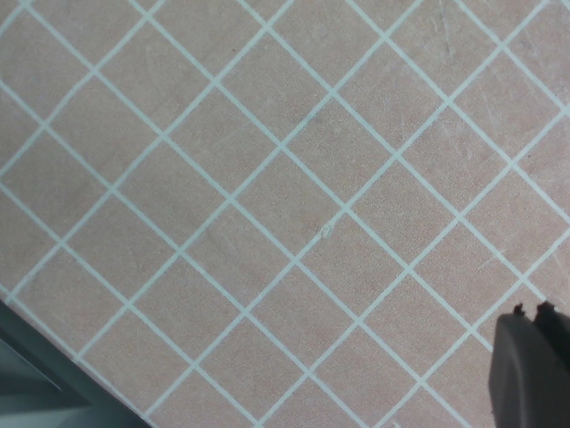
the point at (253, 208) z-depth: 29.6 centimetres.
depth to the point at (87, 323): 30.1 centimetres.
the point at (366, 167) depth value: 29.2 centimetres.
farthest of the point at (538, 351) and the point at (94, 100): The point at (94, 100).
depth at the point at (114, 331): 30.1 centimetres.
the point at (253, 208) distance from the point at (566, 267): 17.6 centimetres.
